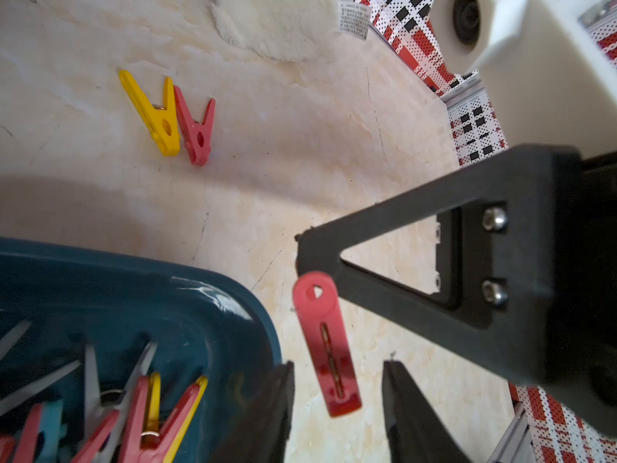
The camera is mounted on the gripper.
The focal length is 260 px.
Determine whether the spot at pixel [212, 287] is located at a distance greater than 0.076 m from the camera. Yes
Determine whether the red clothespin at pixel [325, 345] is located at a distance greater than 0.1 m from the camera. No
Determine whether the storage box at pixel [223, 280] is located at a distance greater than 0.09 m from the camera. Yes
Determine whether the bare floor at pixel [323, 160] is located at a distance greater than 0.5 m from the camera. No
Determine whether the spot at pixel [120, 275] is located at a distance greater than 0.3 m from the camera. No
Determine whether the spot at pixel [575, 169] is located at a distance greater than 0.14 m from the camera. No
